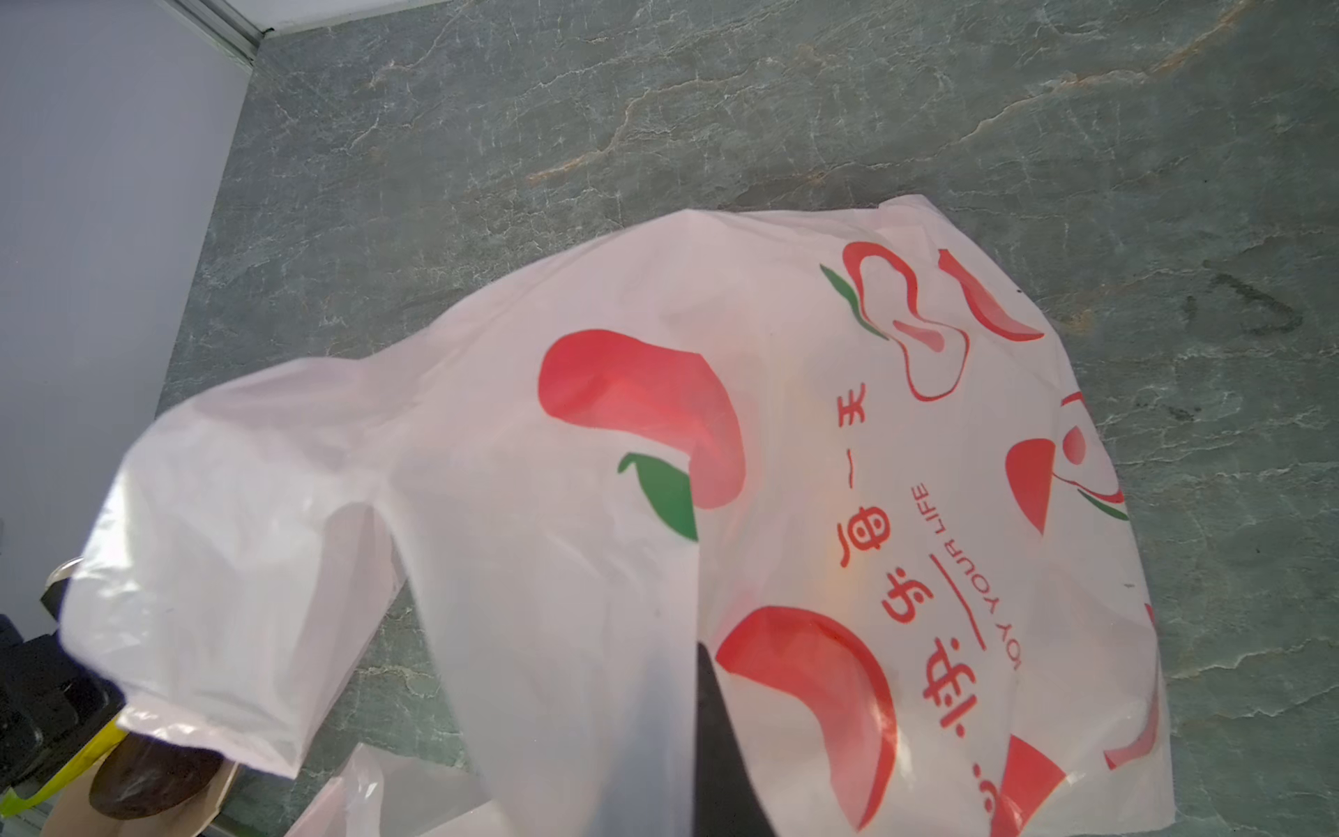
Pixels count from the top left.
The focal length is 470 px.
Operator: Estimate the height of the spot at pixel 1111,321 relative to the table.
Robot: 0.0 cm
